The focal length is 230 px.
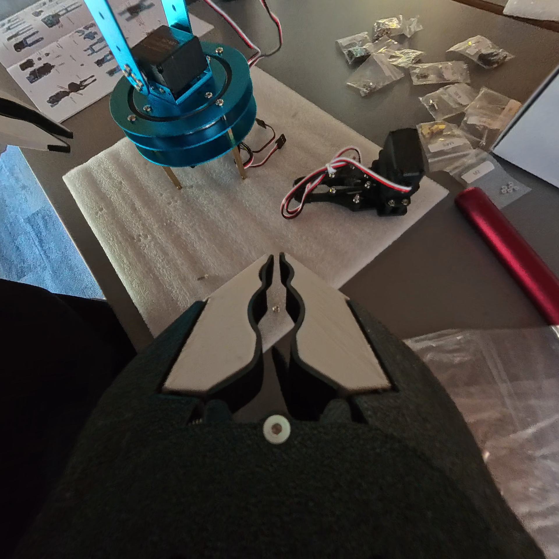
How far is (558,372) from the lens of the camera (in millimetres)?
157

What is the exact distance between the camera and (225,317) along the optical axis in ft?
0.285

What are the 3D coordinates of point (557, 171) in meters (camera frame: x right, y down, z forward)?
(0.235, -0.091, 0.198)

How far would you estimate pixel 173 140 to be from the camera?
18.4 cm

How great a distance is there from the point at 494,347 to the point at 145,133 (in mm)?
301

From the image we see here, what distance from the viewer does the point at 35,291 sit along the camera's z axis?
0.729 feet

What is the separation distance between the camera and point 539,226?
0.196 metres

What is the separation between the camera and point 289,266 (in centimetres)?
11.7

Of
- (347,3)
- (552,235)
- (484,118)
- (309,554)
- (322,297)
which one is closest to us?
(309,554)

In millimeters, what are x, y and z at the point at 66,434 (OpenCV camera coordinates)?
(-137, 100, 151)

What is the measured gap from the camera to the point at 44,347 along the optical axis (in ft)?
0.577

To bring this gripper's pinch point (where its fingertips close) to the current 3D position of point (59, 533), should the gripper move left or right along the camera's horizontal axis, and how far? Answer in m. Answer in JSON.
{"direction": "left", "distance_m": 0.036}

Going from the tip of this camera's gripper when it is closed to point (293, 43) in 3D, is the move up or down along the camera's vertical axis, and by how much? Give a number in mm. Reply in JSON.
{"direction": "up", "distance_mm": 317}

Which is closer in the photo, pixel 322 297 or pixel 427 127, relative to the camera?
pixel 322 297

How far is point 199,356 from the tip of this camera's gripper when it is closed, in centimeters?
9.2

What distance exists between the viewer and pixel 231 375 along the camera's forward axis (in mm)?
67

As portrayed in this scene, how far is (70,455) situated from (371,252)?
0.261m

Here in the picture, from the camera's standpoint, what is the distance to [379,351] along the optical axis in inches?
2.90

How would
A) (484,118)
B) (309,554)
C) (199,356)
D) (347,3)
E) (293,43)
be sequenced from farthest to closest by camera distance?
(347,3) → (293,43) → (484,118) → (199,356) → (309,554)

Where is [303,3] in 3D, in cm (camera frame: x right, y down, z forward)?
(3.7, -43.0, 36.6)

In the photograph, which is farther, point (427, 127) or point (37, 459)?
point (427, 127)

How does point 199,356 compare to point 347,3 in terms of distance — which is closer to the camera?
point 199,356

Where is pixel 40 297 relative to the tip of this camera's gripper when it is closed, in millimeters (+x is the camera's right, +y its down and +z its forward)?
(-217, 31, 62)

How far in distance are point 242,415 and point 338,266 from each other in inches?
5.41

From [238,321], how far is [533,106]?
28.1 centimetres

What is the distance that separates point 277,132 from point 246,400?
0.280 meters

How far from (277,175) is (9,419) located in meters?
0.267
